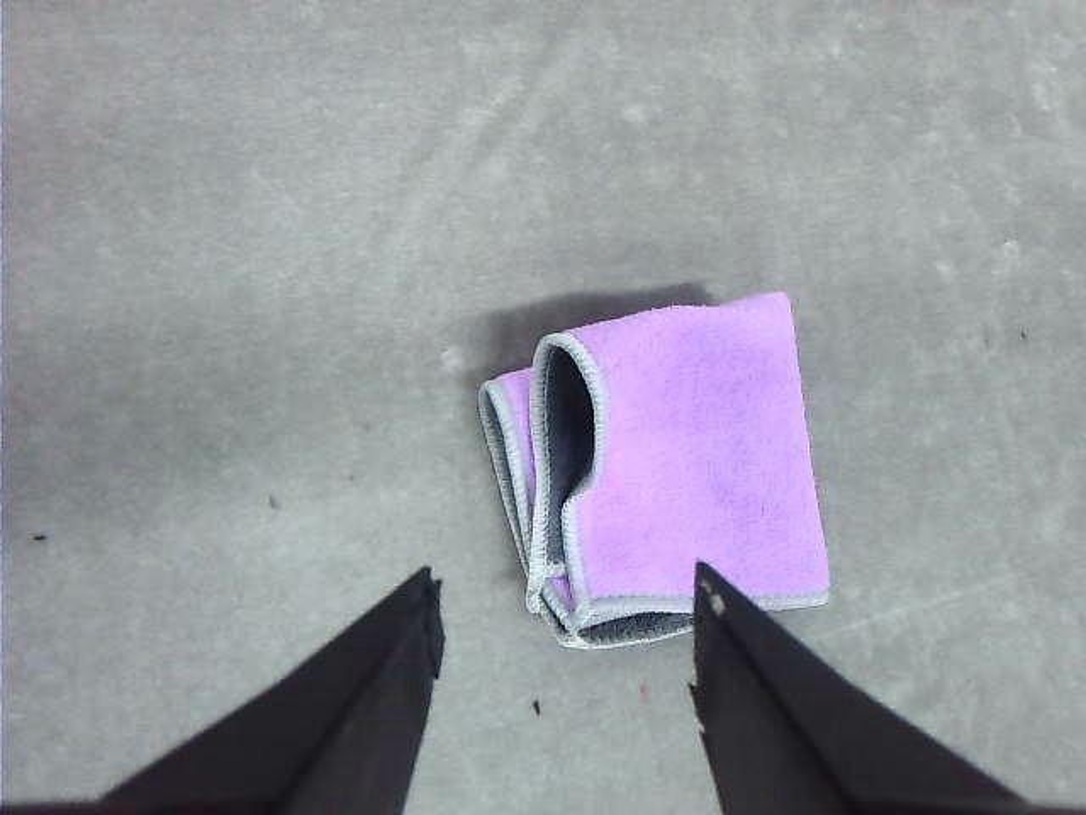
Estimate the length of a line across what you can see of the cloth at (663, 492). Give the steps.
True size ≈ 12.2 cm
Edges: (626, 317), (690, 618)
Apparent size = √((690 - 626)² + (618 - 317)²) = 308 px
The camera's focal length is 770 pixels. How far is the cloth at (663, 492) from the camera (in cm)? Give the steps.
Distance = focal length · true size / apparent size = 770 · 12.2 / 308 = 30.5 cm
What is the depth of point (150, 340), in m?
0.28
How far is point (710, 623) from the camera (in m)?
0.11
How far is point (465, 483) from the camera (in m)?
0.30
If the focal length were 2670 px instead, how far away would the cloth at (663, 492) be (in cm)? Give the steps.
Distance = focal length · true size / apparent size = 2670 · 12.2 / 308 = 105.8 cm
